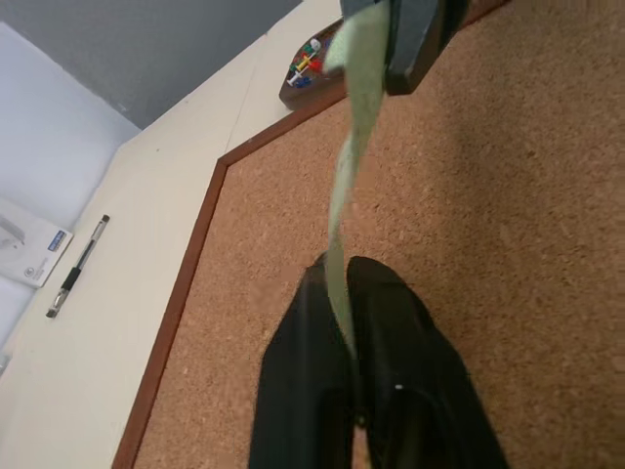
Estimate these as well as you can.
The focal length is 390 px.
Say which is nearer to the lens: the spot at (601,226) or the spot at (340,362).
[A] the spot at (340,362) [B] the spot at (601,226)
[A]
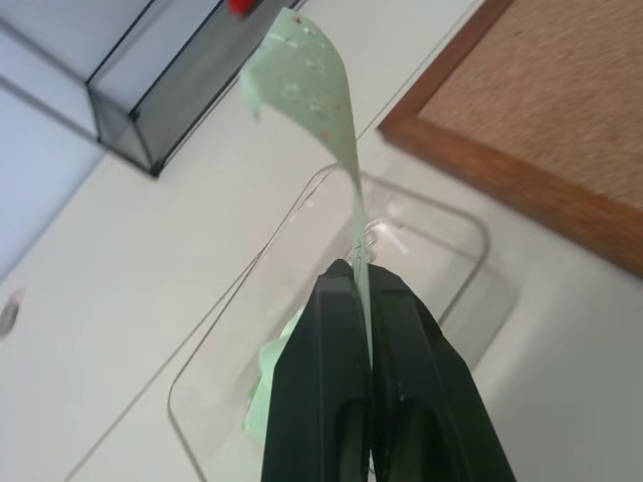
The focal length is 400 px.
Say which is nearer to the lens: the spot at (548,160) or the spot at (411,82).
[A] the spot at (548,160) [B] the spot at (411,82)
[A]
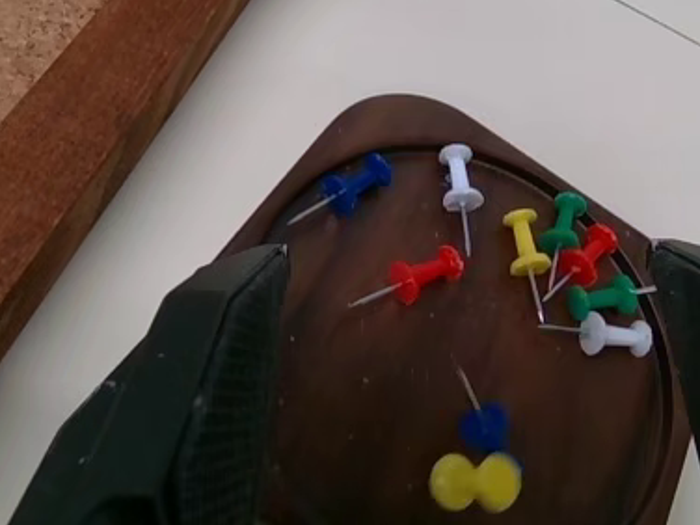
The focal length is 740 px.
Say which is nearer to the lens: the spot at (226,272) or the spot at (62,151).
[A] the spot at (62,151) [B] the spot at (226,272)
[B]
